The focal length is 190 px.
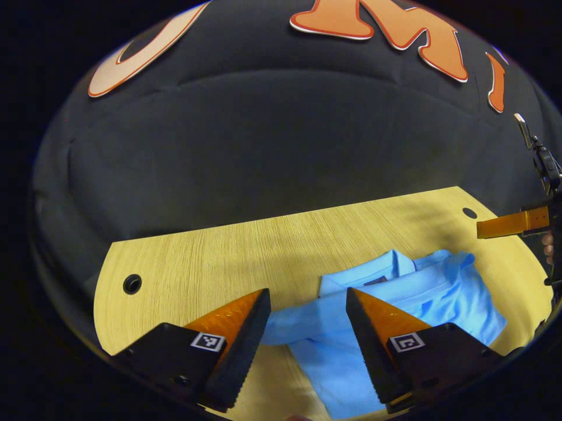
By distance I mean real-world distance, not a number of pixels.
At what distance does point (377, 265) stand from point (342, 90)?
0.31 m

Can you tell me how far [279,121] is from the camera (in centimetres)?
23.2

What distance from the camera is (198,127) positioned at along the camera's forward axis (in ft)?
0.71

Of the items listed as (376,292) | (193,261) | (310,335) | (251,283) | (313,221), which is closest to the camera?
(310,335)

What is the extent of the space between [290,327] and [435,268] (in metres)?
0.26

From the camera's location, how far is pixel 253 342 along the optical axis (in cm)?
8.7

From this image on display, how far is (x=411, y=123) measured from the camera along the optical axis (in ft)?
0.79

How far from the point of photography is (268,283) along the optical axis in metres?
0.27

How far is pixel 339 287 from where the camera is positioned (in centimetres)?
23.6

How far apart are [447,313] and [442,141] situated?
1.299 feet

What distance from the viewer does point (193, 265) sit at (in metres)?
0.30

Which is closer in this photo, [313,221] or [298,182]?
[298,182]

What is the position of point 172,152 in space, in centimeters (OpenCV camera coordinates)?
(-16.7, -9.9, 23.7)

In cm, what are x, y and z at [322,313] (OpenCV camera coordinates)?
(4.7, 14.6, 19.5)

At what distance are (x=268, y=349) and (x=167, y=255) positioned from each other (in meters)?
0.28

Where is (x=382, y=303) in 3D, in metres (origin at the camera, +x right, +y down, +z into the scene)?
(0.069, 0.075, 0.102)

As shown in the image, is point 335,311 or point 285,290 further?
point 285,290

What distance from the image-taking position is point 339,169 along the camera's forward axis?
31.2cm

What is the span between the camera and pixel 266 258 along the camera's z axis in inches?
12.06

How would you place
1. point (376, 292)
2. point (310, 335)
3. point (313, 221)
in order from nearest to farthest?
1. point (310, 335)
2. point (376, 292)
3. point (313, 221)

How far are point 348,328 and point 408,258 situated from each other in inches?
6.90

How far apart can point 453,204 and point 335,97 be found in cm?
49.2

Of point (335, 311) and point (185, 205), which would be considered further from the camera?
point (185, 205)
